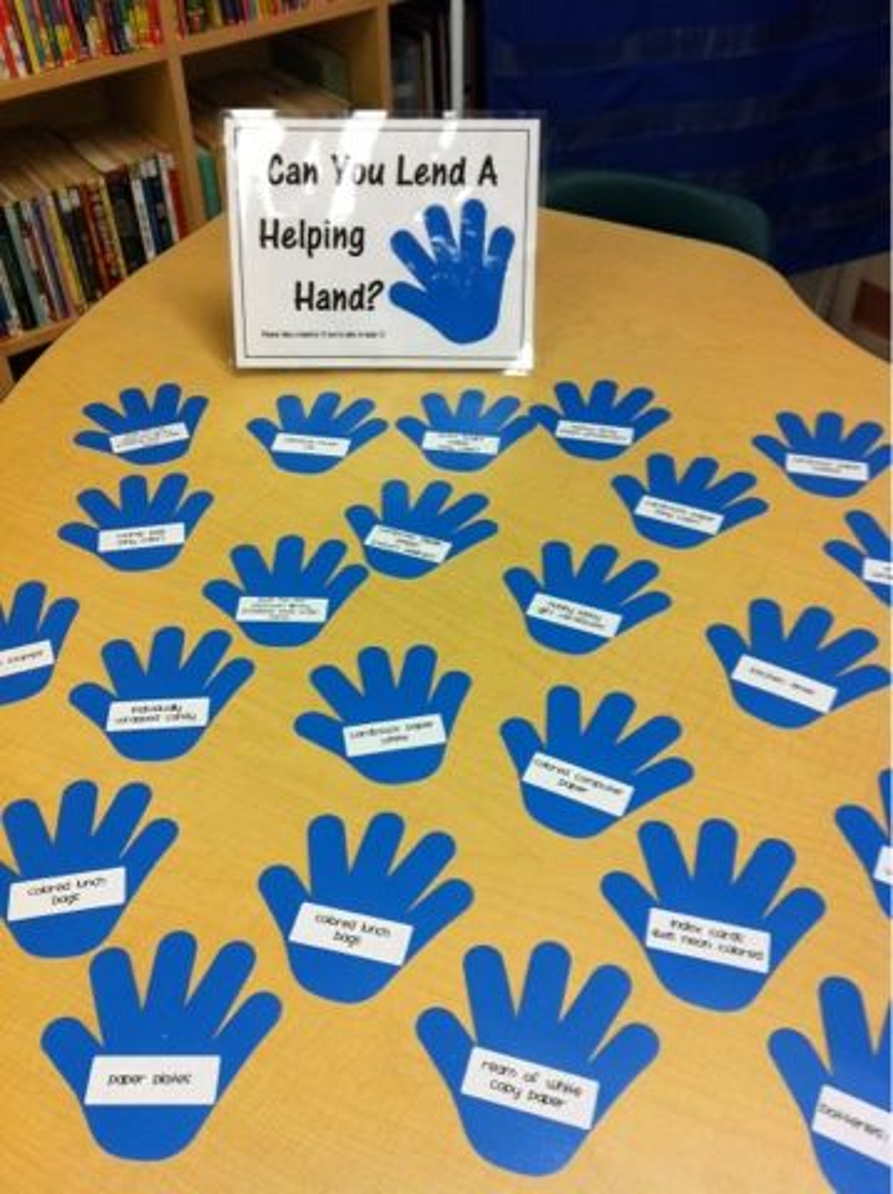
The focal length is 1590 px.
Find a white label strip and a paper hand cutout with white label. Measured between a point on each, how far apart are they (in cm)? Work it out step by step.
White label strip: pixel (531, 1088), depth ≈ 86.9 cm
Paper hand cutout with white label: pixel (160, 1045), depth ≈ 88.3 cm
Offset across the image ≈ 20.6 cm
Depth offset = 88.3 − 86.9 = 1.4 cm
Straight-line distance = √(offset across the image² + depth offset²) = √(20.6² + 1.4²) = 20.6 cm
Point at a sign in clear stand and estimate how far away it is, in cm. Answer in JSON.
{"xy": [381, 240], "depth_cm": 130.2}
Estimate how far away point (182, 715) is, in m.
1.041
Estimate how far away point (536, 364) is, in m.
1.350
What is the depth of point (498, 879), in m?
0.954
